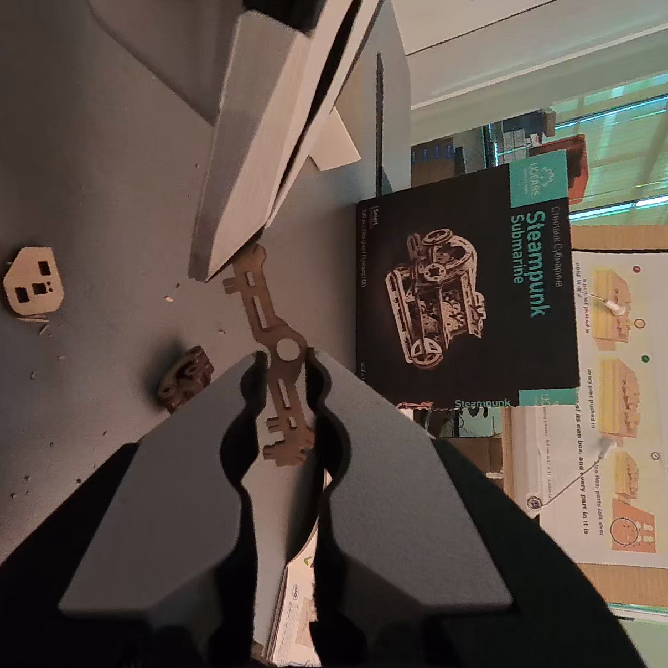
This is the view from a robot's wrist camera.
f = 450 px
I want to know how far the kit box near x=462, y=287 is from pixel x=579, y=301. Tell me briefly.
That's roughly 13.5 cm.
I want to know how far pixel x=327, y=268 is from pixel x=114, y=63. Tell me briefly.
That's roughly 21.1 cm.
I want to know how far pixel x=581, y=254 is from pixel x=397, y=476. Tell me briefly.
That's roughly 44.8 cm.
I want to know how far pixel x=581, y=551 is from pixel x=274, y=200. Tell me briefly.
That's roughly 40.1 cm.
